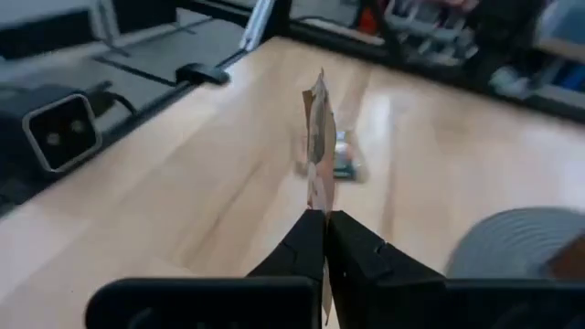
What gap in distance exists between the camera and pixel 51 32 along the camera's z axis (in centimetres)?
174.8

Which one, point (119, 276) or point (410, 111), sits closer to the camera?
point (119, 276)

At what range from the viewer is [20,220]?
17.5cm

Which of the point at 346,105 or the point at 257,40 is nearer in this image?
the point at 346,105

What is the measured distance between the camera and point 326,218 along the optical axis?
0.097 meters

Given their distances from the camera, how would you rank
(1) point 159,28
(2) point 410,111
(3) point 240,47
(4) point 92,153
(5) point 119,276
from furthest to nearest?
(1) point 159,28, (3) point 240,47, (2) point 410,111, (4) point 92,153, (5) point 119,276

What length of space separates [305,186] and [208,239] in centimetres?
8.9

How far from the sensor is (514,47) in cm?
46.2

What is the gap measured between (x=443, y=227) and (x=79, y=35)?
2422 millimetres

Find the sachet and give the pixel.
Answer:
[317, 137]

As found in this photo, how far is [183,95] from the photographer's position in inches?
12.54

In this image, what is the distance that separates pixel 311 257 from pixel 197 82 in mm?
323

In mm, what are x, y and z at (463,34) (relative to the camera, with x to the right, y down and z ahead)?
(282, -221, 500)

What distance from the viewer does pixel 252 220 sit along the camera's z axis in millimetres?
208

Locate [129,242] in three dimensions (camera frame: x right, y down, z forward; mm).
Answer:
(-100, 46, 178)

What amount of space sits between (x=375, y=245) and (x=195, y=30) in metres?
3.071

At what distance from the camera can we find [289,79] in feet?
1.307

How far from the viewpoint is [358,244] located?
0.076m
